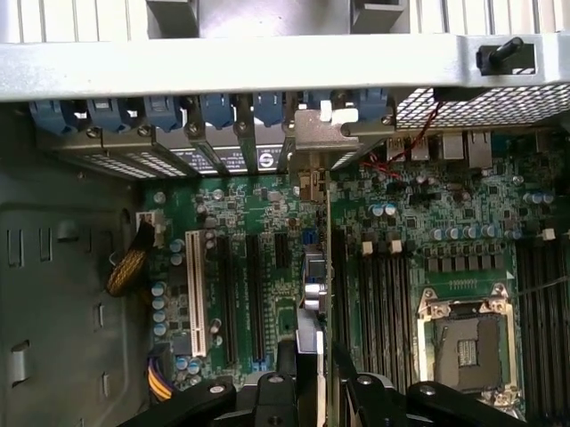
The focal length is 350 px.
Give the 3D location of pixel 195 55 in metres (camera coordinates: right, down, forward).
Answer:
(-0.026, -0.048, 0.104)

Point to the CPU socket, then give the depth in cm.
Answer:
(468,342), 26.2 cm

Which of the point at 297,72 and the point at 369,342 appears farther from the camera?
the point at 369,342

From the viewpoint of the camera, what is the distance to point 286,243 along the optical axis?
248mm

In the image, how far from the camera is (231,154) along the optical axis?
184mm

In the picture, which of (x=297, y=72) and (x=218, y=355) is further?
(x=218, y=355)

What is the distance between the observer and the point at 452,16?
0.965 ft

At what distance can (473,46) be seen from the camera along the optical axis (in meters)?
0.111

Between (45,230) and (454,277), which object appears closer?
(45,230)

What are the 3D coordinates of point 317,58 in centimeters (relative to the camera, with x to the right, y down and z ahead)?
(1.0, -4.9, 10.6)

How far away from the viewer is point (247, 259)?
0.251 meters

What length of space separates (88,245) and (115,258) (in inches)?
0.96

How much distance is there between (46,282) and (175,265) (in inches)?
4.08

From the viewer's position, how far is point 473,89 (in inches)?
4.74

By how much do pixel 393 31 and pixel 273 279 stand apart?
0.220 metres

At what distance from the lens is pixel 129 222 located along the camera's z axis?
24.0cm

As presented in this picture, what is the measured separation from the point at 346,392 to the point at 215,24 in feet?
0.907

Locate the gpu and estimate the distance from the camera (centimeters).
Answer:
[311,294], 13.8 centimeters

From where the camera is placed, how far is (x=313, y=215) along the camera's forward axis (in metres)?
0.258
